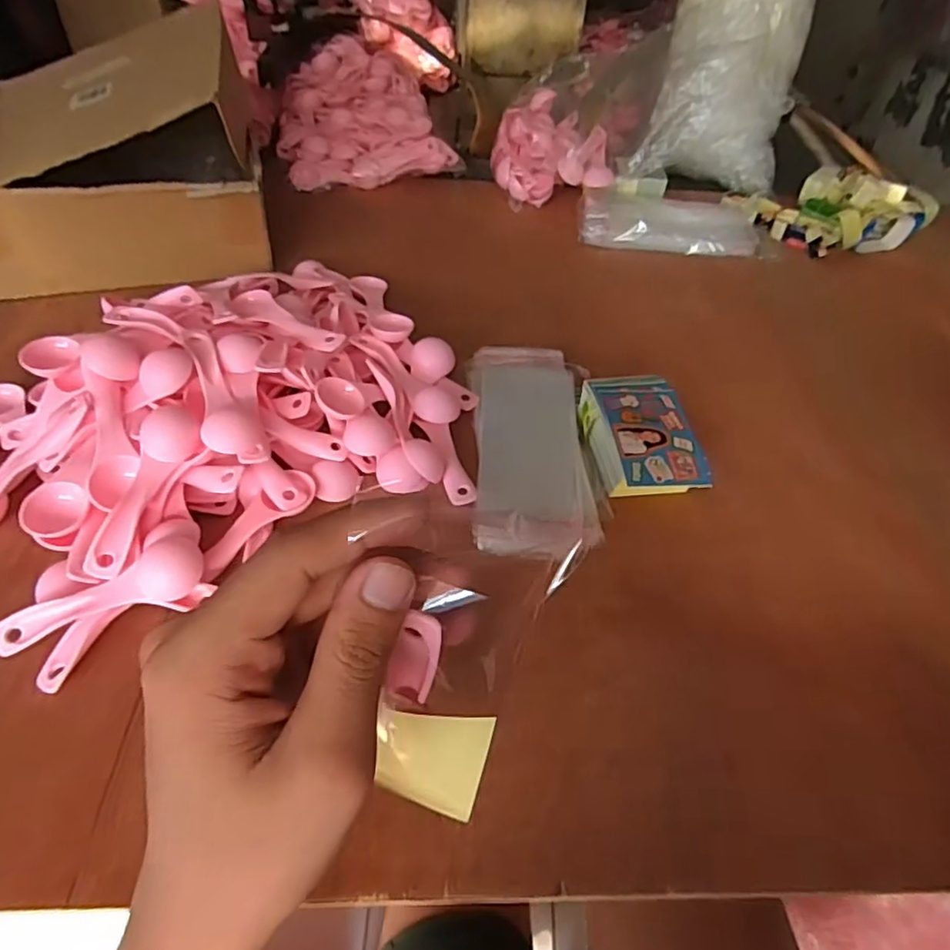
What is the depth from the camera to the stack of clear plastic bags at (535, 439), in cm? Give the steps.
Opposite edges: (534, 348), (542, 556)
Actual size across the view: about 16.4 cm
Size in the image = sqrt((542 - 534)^2 + (556 - 348)^2) = 208 px
Focal length: about 620 px
Depth = focal length * actual size / size in the image = 620 * 16.4 / 208 = 48.9 cm
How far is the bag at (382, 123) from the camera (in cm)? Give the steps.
Opposite edges: (276, 153), (456, 153)
Actual size across the view: about 24.8 cm
Size in the image = 456 - 276 = 180 px
Depth = focal length * actual size / size in the image = 620 * 24.8 / 180 = 85.4 cm
